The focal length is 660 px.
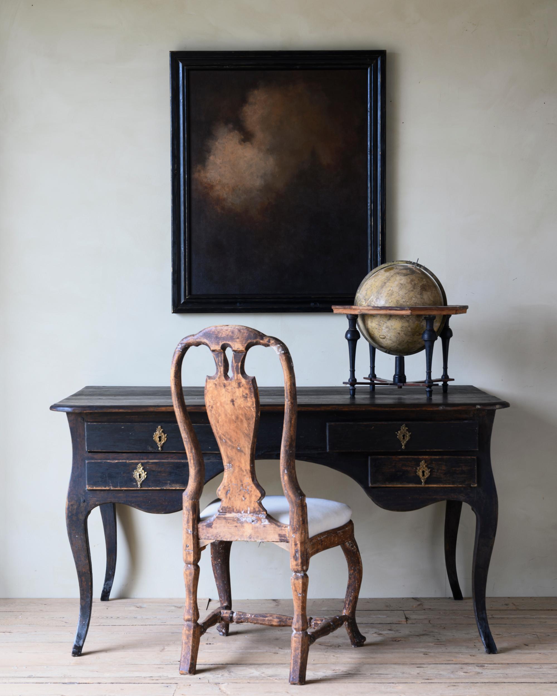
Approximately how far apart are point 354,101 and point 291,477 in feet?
6.22

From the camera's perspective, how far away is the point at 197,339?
224cm

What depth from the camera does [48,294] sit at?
3232 millimetres

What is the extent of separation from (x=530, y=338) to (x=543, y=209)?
2.08 feet

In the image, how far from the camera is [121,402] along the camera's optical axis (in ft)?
8.85

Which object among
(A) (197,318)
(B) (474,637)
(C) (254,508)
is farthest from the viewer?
(A) (197,318)

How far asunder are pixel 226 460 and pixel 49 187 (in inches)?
69.2

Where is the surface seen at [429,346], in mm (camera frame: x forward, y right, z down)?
(2711, 622, -6)

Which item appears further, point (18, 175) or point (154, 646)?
point (18, 175)

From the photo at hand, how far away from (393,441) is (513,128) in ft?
5.53

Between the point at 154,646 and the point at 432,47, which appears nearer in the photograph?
the point at 154,646

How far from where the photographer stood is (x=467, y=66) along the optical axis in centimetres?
316

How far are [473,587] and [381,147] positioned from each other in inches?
79.3

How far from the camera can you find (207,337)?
2.23 metres

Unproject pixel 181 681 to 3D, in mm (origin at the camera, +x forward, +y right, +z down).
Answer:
(2400, -354, 1223)

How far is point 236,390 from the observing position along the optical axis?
2.22 meters

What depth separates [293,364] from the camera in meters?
3.20

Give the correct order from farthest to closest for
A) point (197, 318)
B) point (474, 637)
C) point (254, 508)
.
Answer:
point (197, 318) > point (474, 637) > point (254, 508)

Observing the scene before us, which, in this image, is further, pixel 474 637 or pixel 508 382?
pixel 508 382

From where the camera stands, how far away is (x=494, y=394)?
325 cm

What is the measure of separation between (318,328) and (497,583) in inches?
60.5

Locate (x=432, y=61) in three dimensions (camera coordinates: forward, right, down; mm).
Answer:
(3166, 743, -1385)

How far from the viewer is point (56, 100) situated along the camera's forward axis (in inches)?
125
